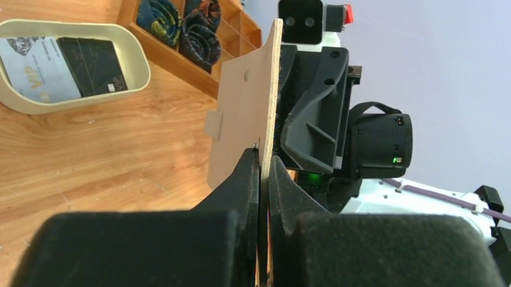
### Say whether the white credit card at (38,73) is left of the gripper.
Yes

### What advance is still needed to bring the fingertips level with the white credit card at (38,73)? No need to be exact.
19cm

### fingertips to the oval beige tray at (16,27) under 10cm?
No

